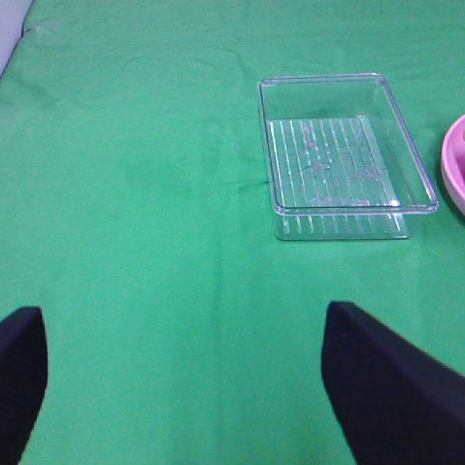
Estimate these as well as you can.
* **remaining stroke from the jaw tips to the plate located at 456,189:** 30.5 cm.
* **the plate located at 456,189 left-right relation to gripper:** Right.
